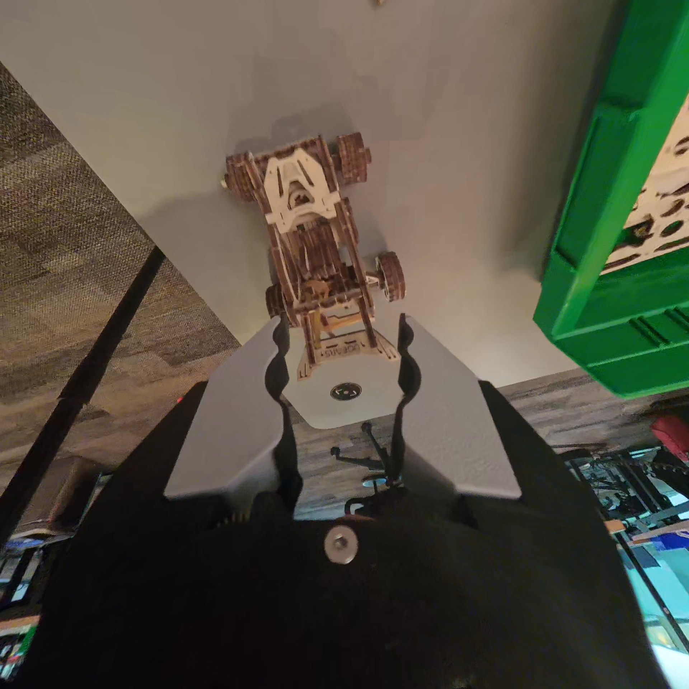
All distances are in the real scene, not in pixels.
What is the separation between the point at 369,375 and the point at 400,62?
235 mm

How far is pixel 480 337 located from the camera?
0.922 feet

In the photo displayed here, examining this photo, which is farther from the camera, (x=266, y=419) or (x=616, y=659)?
(x=266, y=419)

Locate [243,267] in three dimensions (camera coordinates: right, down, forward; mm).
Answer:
(-68, -52, 194)

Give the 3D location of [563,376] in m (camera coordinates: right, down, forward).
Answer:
(1.308, 0.194, 1.723)

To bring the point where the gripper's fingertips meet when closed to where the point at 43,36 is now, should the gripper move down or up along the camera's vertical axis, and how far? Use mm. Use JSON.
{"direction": "up", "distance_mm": 104}

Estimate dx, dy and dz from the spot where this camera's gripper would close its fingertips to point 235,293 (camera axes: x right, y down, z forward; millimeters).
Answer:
(-79, -22, 56)

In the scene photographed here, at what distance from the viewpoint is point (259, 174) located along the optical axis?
130 millimetres

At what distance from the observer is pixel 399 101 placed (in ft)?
0.460

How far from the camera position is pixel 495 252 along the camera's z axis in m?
0.211

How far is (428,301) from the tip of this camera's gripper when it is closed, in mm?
112

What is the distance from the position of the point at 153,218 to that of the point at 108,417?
1759 mm

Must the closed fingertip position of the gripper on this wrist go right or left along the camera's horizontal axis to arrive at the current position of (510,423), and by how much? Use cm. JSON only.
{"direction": "right", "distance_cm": 4.4}

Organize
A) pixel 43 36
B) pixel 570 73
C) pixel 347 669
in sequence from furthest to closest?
pixel 570 73 > pixel 43 36 > pixel 347 669

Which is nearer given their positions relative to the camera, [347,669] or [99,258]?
[347,669]

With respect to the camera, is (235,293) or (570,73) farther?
(235,293)

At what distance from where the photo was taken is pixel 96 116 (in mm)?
130

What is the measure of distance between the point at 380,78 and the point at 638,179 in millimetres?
126

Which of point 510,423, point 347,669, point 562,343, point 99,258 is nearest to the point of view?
point 347,669

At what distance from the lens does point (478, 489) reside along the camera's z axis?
62 millimetres

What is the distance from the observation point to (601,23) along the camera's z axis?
12.9cm

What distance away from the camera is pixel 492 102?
0.475ft

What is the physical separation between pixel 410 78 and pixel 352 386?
0.812 feet

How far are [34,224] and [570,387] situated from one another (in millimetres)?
2559

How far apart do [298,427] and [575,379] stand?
172.3 cm

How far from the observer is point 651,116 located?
112 millimetres

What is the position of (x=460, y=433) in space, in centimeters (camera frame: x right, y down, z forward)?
(3.0, 2.3, 7.4)
